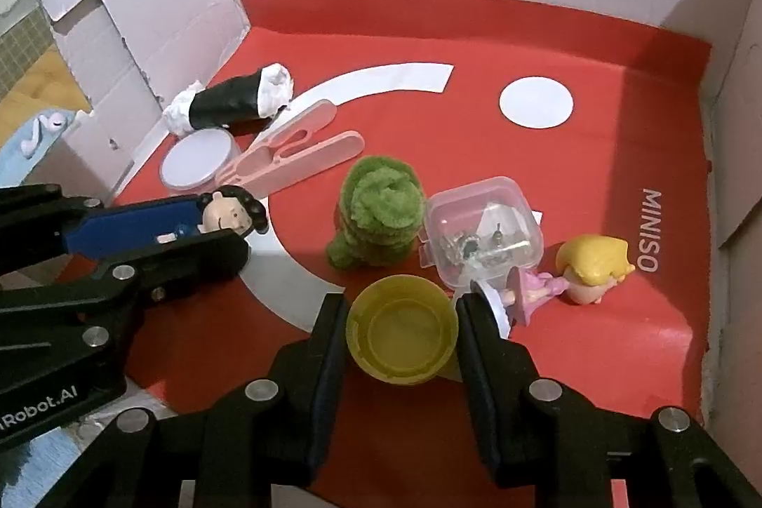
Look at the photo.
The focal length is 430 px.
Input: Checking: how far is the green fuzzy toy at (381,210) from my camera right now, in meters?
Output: I'd estimate 0.12 meters.
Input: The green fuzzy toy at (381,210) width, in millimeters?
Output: Just about 26 millimeters.
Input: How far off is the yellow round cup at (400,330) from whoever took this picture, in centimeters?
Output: About 12 centimeters from the camera.
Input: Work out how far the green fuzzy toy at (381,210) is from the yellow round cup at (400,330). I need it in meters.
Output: Best guess: 0.03 meters.
